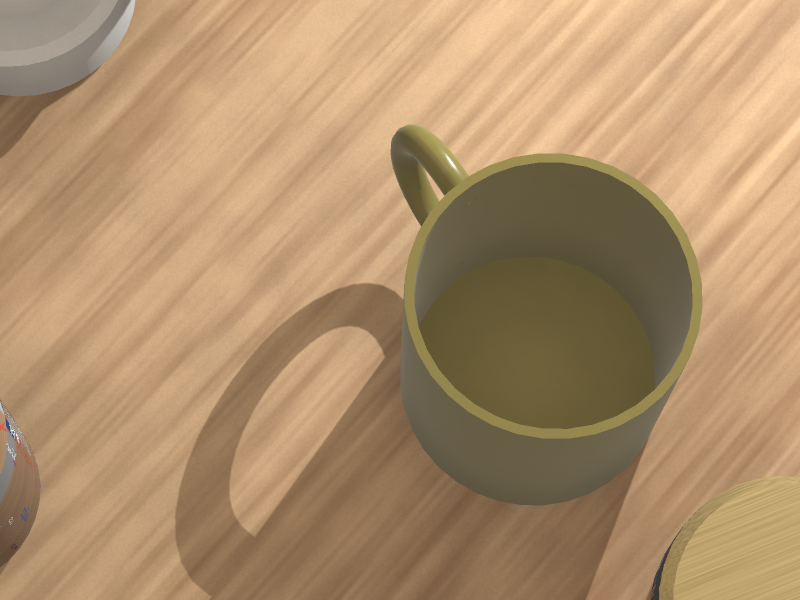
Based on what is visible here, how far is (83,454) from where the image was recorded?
75.8cm

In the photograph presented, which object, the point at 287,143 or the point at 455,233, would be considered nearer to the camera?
the point at 455,233

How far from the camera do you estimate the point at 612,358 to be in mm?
766

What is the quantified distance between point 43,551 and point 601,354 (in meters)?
0.200

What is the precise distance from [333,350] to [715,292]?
0.441ft

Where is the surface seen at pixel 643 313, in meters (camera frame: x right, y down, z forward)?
(0.083, 0.005, 0.761)

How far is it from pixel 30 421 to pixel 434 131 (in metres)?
0.174

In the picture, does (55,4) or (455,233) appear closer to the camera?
(455,233)

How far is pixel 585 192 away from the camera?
707 mm

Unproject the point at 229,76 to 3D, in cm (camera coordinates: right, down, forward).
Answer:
(-6.1, -8.0, 79.9)

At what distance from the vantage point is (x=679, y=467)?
29.91 inches

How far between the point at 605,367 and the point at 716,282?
0.051 m

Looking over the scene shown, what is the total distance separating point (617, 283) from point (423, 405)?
96 millimetres

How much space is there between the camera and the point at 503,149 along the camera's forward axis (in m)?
0.792

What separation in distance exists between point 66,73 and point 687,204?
22.3 centimetres

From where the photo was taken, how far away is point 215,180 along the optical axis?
2.584 feet

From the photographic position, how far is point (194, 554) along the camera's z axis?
749 millimetres

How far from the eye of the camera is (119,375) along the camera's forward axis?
76.7 cm

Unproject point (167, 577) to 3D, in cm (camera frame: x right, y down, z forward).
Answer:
(-7.8, 9.3, 74.7)

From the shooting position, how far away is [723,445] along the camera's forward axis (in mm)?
762
